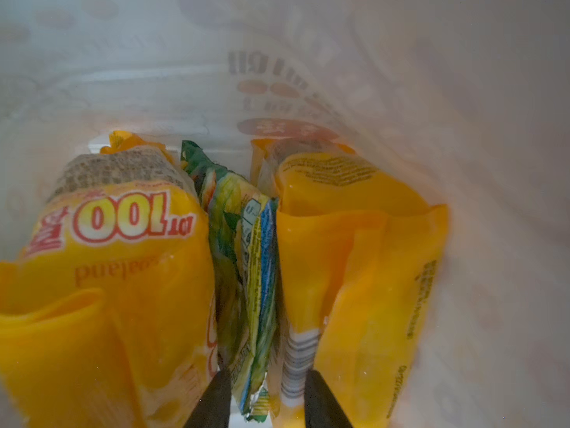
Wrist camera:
In the comparison between the surface at [178, 413] and the surface at [231, 212], the closer to the camera is the surface at [178, 413].
The depth at the surface at [104, 183] is 9 centimeters.
From the viewpoint of this photo, the surface at [89, 180] is 9 centimeters away.
The distance between the camera and the surface at [109, 252] comes out to 8 centimeters.
